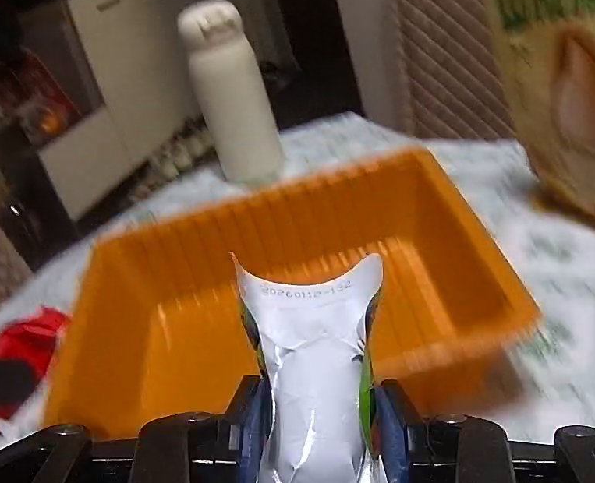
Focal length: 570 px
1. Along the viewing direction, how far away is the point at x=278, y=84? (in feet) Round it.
Close to 10 feet.
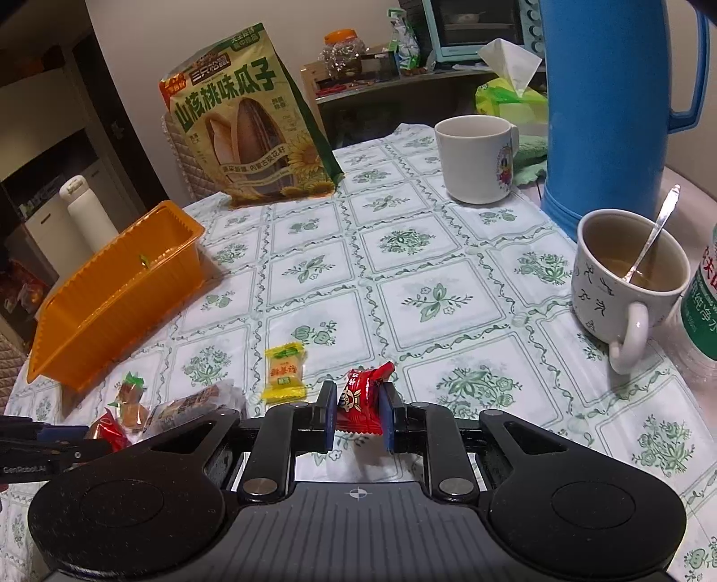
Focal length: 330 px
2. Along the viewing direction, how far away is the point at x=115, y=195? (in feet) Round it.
Close to 8 feet.
